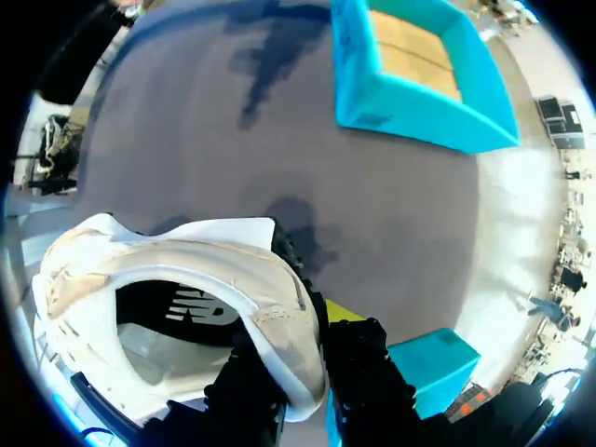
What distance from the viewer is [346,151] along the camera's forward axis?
27.0 cm

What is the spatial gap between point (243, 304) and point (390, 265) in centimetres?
28.8

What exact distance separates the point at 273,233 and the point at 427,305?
373mm

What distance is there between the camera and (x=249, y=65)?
0.23 meters

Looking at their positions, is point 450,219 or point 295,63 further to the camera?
point 450,219

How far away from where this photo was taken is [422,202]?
0.30m

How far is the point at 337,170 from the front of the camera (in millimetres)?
273

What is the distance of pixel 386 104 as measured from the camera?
6.95 inches

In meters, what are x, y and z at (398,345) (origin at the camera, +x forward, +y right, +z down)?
(0.334, 0.184, 0.246)

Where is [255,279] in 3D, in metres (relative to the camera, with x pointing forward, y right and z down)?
(0.079, -0.024, 0.022)

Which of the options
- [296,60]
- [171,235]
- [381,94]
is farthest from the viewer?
[296,60]

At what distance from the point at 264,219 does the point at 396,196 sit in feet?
0.77

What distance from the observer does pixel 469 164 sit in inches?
11.74

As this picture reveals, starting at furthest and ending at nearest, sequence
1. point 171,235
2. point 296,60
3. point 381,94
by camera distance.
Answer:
point 296,60, point 381,94, point 171,235

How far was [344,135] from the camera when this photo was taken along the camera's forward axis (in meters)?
0.27

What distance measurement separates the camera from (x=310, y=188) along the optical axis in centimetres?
27.3

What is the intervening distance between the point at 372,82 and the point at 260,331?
0.674 ft

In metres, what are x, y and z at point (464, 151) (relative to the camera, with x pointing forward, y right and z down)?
(0.278, 0.303, -0.154)

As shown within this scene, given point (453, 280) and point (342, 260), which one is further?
point (453, 280)

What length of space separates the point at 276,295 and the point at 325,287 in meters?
0.23

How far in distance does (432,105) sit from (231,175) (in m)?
0.28

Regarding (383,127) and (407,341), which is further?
(407,341)

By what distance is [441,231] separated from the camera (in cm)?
31.0
